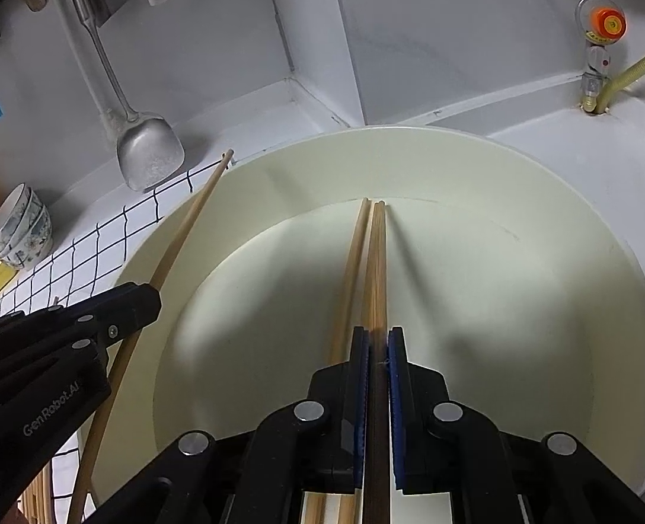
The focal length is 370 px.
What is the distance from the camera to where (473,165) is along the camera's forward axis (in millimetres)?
210

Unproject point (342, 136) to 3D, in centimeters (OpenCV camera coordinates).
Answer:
(1.2, -8.7, 24.1)

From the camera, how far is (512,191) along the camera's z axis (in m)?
0.195

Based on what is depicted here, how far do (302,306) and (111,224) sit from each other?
1.008 feet

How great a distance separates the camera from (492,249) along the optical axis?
0.685ft

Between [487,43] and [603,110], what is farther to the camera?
[603,110]

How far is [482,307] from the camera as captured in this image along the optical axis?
189mm

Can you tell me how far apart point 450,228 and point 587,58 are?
271mm

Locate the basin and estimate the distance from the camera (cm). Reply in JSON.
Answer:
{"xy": [552, 185], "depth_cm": 16.5}

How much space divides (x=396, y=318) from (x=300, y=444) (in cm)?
14.1

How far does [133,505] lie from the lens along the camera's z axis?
1.99 inches

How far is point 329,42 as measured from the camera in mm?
287

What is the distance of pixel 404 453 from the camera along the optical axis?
0.224ft

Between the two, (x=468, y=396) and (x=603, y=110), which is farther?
(x=603, y=110)

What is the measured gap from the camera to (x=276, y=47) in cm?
46.1

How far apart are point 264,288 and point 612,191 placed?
30.1cm

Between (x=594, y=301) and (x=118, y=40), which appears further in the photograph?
(x=118, y=40)

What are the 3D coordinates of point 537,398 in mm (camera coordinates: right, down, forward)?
(103, 68, 146)

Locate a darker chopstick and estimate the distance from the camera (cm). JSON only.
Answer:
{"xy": [377, 261], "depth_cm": 21.5}
